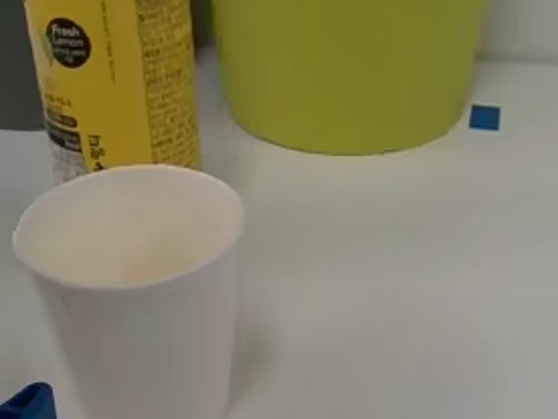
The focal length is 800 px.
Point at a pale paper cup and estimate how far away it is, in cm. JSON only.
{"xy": [140, 294], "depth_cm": 22.5}
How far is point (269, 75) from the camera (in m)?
0.450
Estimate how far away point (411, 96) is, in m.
0.457
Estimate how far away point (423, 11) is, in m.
0.428
